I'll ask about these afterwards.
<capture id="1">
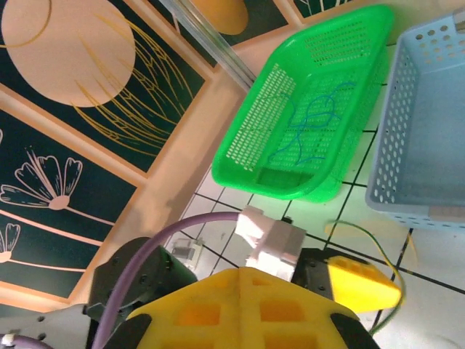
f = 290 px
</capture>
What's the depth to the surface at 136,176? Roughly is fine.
73 centimeters
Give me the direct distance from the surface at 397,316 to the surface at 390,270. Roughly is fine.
5 centimeters
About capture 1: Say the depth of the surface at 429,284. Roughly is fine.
32 centimeters
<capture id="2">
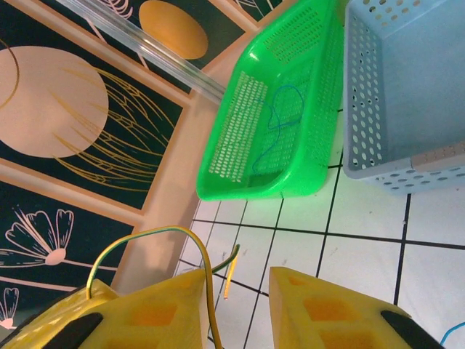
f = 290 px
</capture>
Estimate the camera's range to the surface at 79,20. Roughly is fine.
68 centimeters
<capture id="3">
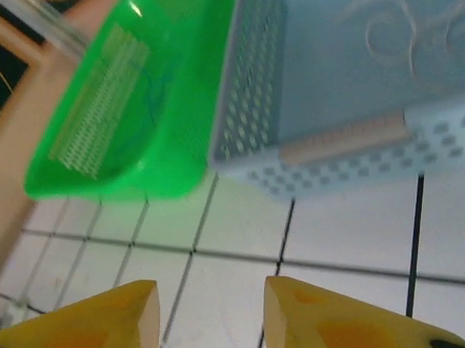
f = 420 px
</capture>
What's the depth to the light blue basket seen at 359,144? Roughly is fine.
25 centimeters
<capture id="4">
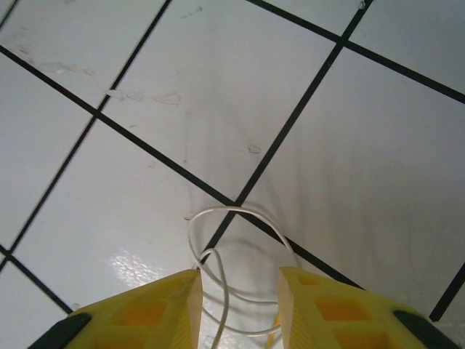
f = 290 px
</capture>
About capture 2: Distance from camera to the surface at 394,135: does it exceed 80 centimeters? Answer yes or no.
no
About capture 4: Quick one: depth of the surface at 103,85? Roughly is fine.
17 centimeters
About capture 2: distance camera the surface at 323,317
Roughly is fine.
7 centimeters
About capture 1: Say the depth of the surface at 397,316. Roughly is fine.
32 centimeters
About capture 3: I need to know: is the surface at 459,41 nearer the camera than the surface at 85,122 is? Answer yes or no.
yes
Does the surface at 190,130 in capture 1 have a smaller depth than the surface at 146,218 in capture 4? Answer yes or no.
no
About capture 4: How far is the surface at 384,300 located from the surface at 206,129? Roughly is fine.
11 centimeters
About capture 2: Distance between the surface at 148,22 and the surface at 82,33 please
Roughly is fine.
16 centimeters
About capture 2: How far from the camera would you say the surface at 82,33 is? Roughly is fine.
68 centimeters
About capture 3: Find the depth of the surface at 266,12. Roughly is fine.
45 centimeters
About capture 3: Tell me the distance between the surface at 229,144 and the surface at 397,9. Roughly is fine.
21 centimeters
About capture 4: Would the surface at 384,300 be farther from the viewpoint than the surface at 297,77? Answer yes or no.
no
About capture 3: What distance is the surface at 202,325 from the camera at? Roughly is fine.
35 centimeters
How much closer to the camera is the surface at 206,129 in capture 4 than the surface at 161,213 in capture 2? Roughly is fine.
60 centimeters
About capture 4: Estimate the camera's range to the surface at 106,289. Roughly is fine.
16 centimeters
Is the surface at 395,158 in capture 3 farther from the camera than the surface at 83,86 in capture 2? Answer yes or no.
no
